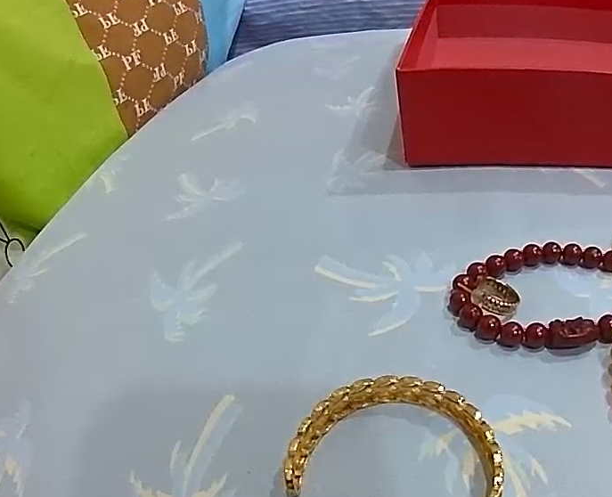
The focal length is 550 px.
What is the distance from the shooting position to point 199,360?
0.186 m

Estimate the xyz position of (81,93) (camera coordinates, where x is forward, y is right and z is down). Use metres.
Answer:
(0.357, -0.162, -0.114)

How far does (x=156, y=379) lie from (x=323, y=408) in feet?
0.216

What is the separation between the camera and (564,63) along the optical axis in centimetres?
36.0

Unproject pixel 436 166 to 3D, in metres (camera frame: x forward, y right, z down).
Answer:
(0.259, 0.062, -0.041)

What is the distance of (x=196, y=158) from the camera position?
1.054ft

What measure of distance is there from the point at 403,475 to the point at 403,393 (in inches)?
1.02

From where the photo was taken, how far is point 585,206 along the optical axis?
21.2 centimetres

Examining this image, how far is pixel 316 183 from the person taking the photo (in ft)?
0.870

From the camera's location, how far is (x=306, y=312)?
0.635 feet

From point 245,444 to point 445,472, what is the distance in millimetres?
59

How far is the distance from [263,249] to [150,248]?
5.9 centimetres

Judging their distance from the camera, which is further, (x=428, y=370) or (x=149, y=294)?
(x=149, y=294)

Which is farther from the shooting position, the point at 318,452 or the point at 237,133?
the point at 237,133

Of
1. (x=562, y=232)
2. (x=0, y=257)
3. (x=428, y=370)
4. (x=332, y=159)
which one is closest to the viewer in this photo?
(x=428, y=370)

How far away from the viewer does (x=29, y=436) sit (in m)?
0.176

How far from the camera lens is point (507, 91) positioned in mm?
227
